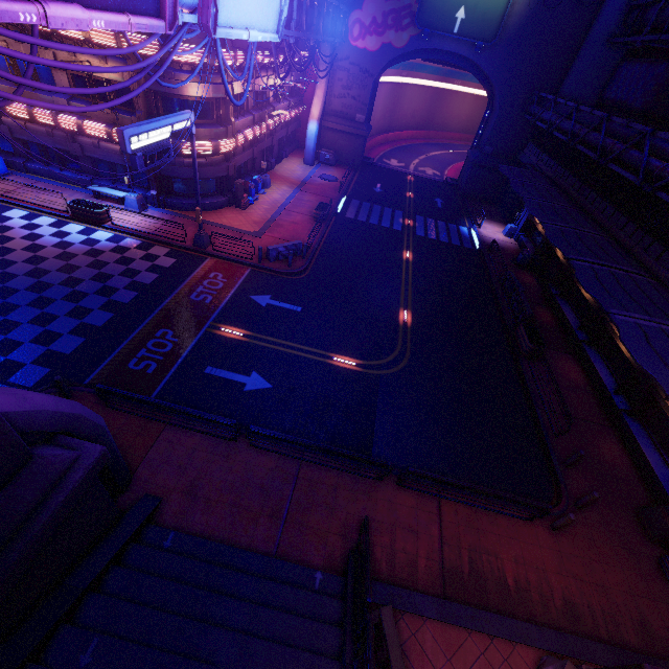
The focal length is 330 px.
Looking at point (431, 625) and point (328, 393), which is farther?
point (328, 393)

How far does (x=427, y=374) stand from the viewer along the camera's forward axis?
16469mm

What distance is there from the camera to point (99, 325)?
15047 mm

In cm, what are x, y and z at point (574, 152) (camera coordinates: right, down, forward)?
(1839, -1398, 2564)

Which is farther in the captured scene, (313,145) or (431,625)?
(313,145)

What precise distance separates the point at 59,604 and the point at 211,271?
1580 cm

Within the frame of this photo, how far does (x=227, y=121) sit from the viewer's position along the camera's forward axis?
74.3 feet

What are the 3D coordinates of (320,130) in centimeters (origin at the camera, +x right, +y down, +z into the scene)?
(-157, -2274, 3722)

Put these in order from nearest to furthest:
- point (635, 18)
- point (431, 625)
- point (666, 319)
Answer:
point (431, 625)
point (666, 319)
point (635, 18)

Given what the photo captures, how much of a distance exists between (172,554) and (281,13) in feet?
68.1

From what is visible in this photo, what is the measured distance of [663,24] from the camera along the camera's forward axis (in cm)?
2322

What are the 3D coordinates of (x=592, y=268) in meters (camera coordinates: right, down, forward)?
(11.51, -2.96, 14.94)

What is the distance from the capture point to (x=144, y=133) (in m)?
13.7

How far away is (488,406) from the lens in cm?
1566

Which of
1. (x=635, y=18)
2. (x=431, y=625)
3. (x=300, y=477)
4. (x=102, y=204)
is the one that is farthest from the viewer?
(x=635, y=18)

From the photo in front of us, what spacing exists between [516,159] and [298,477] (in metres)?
39.9

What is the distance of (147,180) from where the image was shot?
76.4 ft

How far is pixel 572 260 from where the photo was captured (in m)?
15.3

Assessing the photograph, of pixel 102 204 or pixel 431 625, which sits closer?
pixel 431 625

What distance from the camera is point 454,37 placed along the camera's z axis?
30.7 metres

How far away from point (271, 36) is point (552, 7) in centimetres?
2978

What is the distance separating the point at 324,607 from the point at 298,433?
216 inches

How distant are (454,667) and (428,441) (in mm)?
6606
